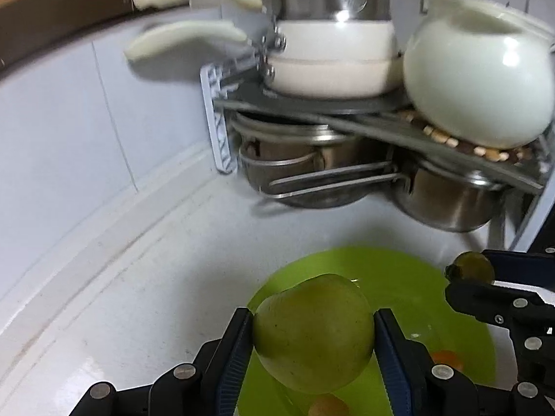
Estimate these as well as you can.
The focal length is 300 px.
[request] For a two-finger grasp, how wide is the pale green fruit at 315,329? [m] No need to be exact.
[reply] 0.04 metres.
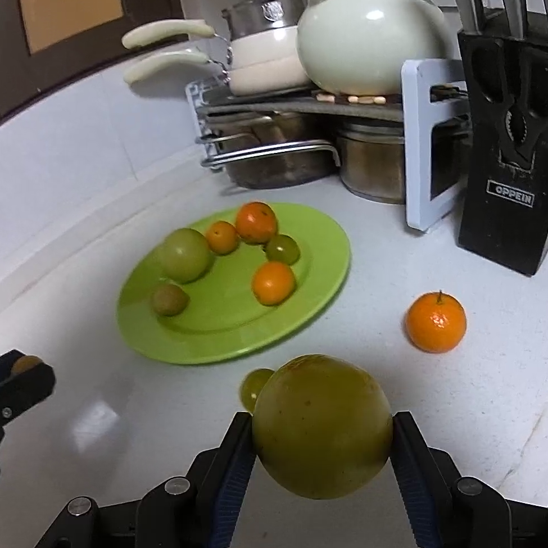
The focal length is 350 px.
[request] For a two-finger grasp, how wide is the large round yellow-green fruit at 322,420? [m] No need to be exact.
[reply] 0.04 metres.
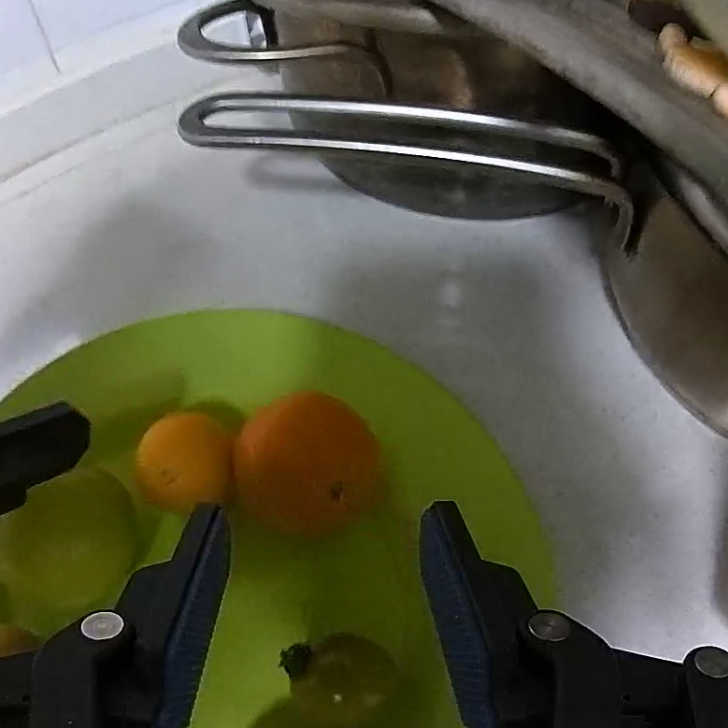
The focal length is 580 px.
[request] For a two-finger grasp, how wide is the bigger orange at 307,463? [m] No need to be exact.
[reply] 0.04 metres.
